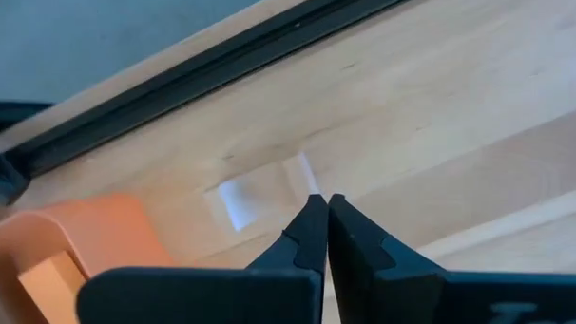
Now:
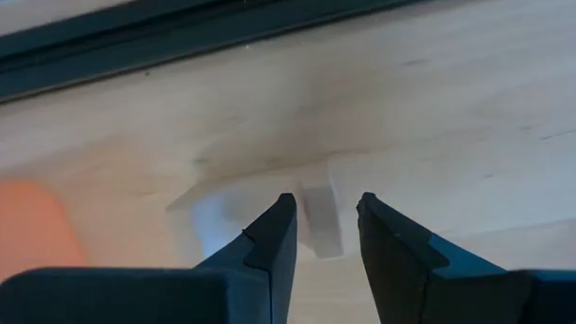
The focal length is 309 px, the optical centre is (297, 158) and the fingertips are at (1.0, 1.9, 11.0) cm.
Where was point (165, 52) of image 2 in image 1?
[197, 91]
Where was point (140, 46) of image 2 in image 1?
[181, 90]
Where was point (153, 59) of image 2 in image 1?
[189, 97]
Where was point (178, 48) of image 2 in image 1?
[205, 87]
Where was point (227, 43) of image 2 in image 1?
[235, 76]
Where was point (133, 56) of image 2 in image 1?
[177, 98]
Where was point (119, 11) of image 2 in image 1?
[166, 74]
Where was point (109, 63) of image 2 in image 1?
[164, 104]
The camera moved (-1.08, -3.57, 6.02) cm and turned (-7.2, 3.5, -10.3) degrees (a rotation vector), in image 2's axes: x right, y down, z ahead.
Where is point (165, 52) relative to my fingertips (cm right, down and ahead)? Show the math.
In image 1: (197, 91)
Lens distortion: small
Without the rotation = (197, 91) rotated by (7.2, -3.5, 10.3) degrees = (189, 27)
Parallax in y = 27 - 52 = -25 px
Pixels from centre = 27 - 158 = -131 px
Depth = (focal length * move down - pixels from centre * move ahead) / parallax = (309 * (-3.57) - (-131) * 6.02) / (-25) = (-1103.13 - (-788.62)) / (-25) = -314.51 / (-25) = 12.6 cm
Right of the camera = (x - centre x) * depth / focal length = (165 - 297) * 12.6 / 309 = -5.4 cm
Down from the camera = (y - centre y) * depth / focal length = (52 - 158) * 12.6 / 309 = -4.3 cm
Offset = (right, down, depth) - fingertips = (-5.4, -4.3, 12.6) - (1.0, 1.9, 11.0) = (-6.4, -6.2, 1.6) cm
Between the fingers? no
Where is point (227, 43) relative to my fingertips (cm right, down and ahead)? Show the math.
In image 1: (235, 76)
Lens distortion: small
Without the rotation = (235, 76) rotated by (7.2, -3.5, 10.3) degrees = (232, 19)
Parallax in y = 19 - 43 = -24 px
Pixels from centre = 19 - 158 = -139 px
Depth = (focal length * move down - pixels from centre * move ahead) / parallax = (309 * (-3.57) - (-139) * 6.02) / (-24) = (-1103.13 - (-836.78)) / (-24) = -266.35 / (-24) = 11.1 cm
Right of the camera = (x - centre x) * depth / focal length = (227 - 297) * 11.1 / 309 = -2.5 cm
Down from the camera = (y - centre y) * depth / focal length = (43 - 158) * 11.1 / 309 = -4.1 cm
Offset = (right, down, depth) - fingertips = (-2.5, -4.1, 11.1) - (1.0, 1.9, 11.0) = (-3.5, -6.0, 0.1) cm
Between the fingers? no
